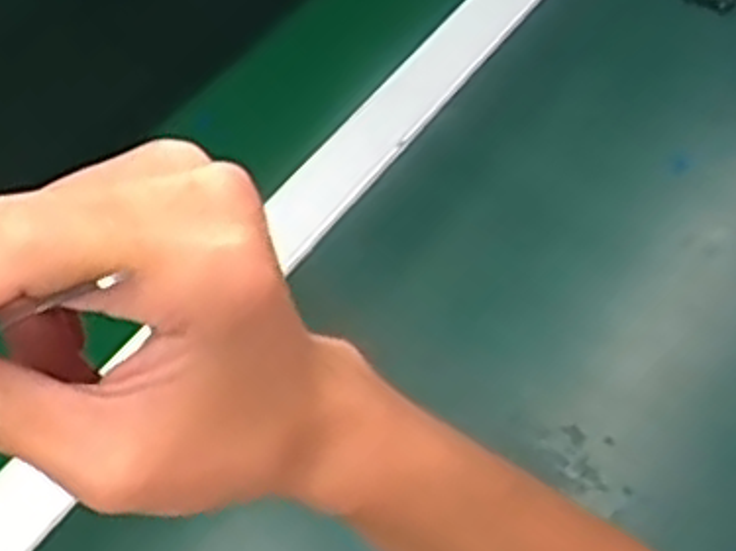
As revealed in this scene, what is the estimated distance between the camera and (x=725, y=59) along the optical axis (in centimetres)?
79.9

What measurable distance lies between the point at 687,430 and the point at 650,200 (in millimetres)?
161

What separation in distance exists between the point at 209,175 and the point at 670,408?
0.395 meters

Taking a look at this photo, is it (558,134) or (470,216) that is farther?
(558,134)

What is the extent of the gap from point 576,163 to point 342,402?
0.437 metres

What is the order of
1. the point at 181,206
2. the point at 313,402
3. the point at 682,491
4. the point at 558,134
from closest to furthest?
the point at 181,206, the point at 313,402, the point at 682,491, the point at 558,134

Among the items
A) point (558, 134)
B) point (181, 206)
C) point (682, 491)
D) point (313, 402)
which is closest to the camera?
point (181, 206)

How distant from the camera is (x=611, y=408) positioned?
0.599 metres

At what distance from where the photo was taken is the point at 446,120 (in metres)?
0.707

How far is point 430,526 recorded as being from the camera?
1.108ft

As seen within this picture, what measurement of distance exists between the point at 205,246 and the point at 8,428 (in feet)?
0.214

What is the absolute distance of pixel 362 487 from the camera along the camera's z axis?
0.320 meters

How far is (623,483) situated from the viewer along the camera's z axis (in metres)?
0.571

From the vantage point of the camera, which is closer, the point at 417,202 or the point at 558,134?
the point at 417,202

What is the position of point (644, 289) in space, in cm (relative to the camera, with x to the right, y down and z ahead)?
(15.0, 0.6, 65.3)

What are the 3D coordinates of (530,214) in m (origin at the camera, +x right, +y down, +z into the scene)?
(0.094, -0.037, 0.680)

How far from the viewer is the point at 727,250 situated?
0.663m

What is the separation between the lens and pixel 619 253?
2.200 feet

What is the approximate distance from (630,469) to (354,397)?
0.297 metres

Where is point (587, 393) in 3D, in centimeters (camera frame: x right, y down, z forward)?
(11.0, 5.9, 60.7)

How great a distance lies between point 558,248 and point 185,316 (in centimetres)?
45.2

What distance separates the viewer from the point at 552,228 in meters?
0.680

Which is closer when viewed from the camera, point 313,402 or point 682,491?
point 313,402
